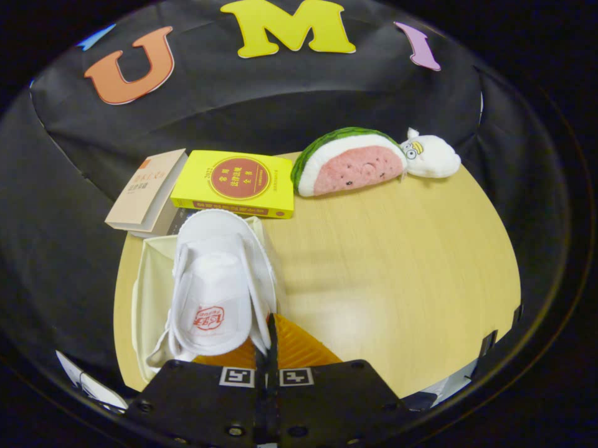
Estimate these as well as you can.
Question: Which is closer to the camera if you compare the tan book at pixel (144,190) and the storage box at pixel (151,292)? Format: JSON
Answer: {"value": "storage box"}

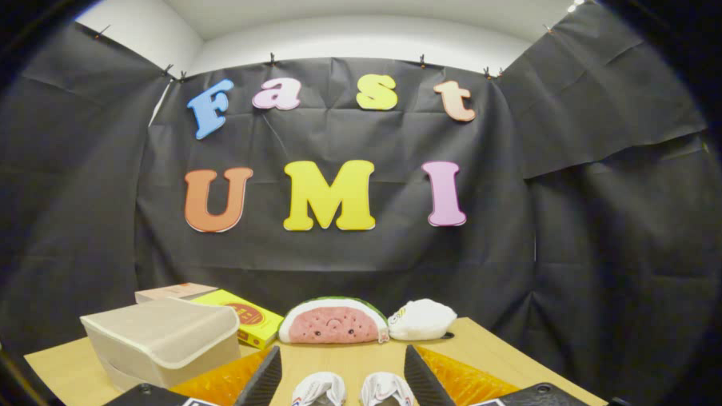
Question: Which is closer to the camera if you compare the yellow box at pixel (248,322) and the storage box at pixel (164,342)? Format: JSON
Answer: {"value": "storage box"}

